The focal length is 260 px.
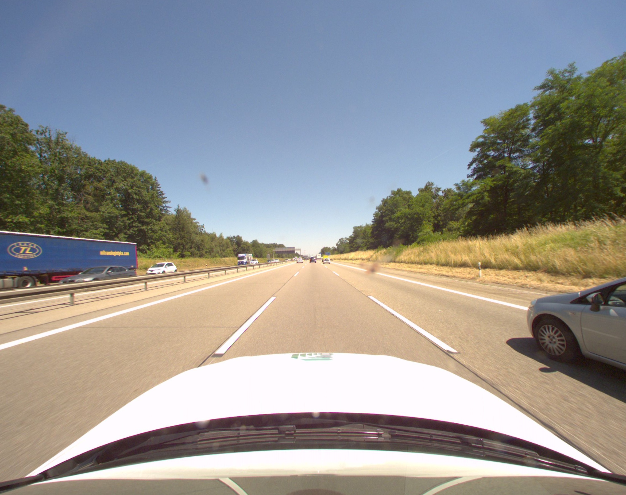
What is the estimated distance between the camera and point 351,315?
263 inches

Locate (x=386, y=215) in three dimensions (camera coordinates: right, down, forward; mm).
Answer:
(22458, -9310, 79395)

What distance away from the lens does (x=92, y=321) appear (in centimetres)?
636

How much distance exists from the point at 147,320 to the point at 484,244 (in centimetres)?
2263

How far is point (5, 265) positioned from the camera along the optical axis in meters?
16.4

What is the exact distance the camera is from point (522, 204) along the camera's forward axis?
31.0m

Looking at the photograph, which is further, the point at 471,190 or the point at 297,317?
the point at 471,190

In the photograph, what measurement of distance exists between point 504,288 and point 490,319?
7.36 m

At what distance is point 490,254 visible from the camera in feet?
59.5

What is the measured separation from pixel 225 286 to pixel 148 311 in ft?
22.3

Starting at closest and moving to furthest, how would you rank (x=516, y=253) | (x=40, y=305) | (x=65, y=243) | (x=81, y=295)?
(x=40, y=305), (x=81, y=295), (x=516, y=253), (x=65, y=243)

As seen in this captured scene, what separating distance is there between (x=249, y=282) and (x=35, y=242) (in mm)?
16341

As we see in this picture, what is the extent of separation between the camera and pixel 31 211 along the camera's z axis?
36.5m

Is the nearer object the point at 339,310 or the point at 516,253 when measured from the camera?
the point at 339,310

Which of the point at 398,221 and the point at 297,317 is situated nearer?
the point at 297,317

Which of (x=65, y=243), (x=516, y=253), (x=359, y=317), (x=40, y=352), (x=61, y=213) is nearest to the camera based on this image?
(x=40, y=352)

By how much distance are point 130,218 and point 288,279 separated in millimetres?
57476

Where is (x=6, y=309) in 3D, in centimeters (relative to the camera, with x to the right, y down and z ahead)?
(-1005, 202, 828)

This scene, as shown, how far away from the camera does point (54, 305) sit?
872cm

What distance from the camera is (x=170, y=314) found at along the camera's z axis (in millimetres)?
7044

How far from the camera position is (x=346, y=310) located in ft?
24.1

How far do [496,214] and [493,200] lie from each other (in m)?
2.13

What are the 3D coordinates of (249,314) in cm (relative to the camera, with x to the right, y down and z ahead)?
(-174, 181, 701)
